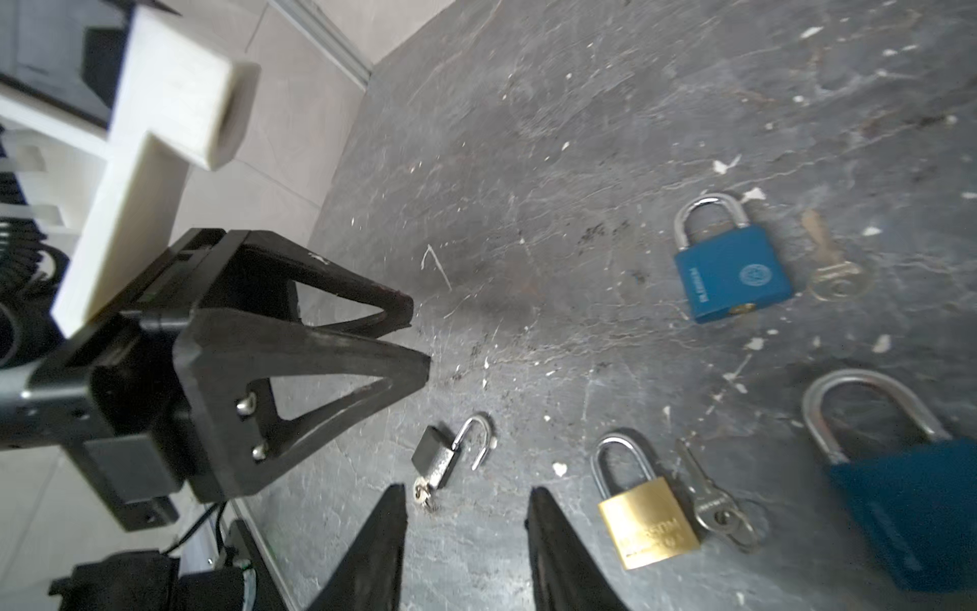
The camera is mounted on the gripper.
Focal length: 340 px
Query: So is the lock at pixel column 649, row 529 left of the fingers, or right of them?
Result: right
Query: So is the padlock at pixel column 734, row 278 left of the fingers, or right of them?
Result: right
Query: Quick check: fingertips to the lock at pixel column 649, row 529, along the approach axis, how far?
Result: 1.3 in
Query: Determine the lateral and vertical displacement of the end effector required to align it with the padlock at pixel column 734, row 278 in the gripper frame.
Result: right by 4.9 in and up by 1.1 in
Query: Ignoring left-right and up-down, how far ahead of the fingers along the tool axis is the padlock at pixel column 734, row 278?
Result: 3.2 in
